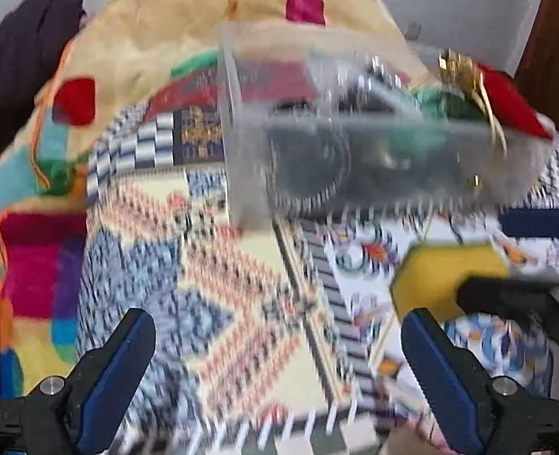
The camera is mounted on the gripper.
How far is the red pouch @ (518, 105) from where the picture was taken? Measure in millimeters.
It's about 200 mm away.
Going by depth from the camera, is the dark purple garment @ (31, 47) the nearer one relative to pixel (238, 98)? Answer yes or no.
no
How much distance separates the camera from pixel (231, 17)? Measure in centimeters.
Maybe 56.6 cm.
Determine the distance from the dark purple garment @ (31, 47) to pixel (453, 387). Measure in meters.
0.788 m
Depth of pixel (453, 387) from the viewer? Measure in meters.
Roughly 0.072 m from the viewpoint.
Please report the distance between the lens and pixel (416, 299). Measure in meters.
Around 0.162 m.
